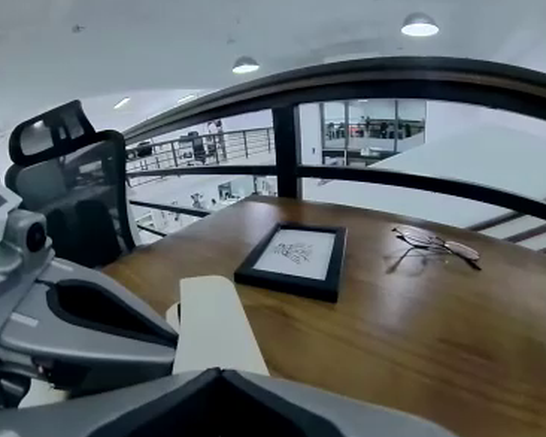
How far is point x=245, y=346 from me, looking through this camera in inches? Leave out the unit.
4.7

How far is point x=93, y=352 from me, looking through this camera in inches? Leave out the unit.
2.8

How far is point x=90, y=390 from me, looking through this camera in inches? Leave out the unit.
2.7

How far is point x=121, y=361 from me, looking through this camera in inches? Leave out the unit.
3.1

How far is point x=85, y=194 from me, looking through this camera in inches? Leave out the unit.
25.0

